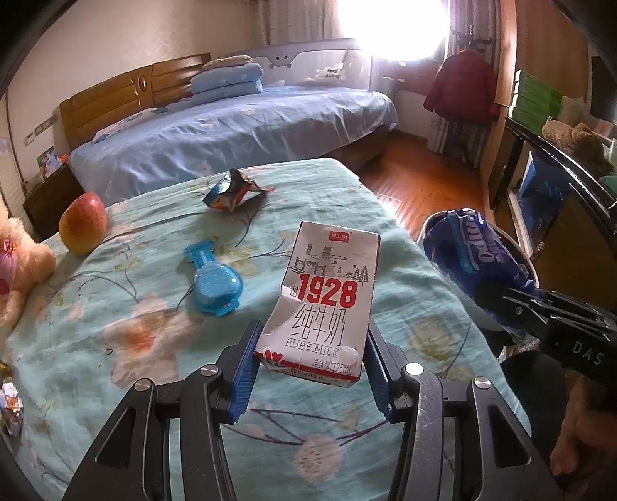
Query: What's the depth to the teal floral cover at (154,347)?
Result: 15.6 centimetres
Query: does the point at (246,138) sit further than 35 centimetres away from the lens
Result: yes
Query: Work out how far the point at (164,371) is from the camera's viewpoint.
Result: 14.3 centimetres
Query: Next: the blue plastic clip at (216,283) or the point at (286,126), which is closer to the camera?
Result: the blue plastic clip at (216,283)
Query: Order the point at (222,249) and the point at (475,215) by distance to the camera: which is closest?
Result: the point at (475,215)
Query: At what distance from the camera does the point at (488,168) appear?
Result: 128.4 centimetres
